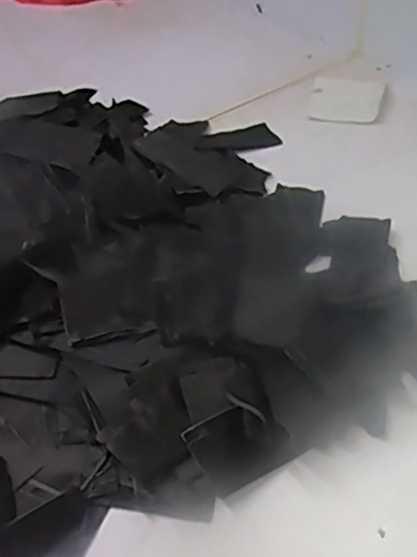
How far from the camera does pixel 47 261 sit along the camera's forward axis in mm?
566

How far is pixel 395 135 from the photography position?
79.6cm

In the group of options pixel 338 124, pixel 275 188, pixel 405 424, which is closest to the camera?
pixel 405 424

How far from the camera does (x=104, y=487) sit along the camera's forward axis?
1.452ft

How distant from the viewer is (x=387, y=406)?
1.560ft

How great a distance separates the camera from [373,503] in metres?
0.43

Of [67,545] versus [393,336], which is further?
[393,336]

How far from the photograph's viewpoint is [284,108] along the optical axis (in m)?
0.86

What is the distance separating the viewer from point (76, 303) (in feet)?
1.64

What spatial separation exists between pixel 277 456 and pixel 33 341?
20.9cm

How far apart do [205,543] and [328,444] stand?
0.376ft

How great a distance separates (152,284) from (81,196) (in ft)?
0.55

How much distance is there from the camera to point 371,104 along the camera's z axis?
33.57 inches

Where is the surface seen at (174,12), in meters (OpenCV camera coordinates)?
(-0.060, -0.472, 1.143)

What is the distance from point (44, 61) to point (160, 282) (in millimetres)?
919

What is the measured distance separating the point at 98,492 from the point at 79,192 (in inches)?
11.93

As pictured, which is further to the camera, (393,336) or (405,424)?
(393,336)

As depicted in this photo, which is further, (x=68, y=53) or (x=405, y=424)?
(x=68, y=53)

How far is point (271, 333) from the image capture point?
1.588ft

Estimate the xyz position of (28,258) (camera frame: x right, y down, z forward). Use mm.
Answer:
(-159, -17, 562)

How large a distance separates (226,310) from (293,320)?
5.4 cm

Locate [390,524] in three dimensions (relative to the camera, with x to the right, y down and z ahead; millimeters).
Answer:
(127, 172, 420)

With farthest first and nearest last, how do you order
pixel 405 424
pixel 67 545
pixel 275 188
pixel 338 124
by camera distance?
pixel 338 124 > pixel 275 188 > pixel 405 424 > pixel 67 545
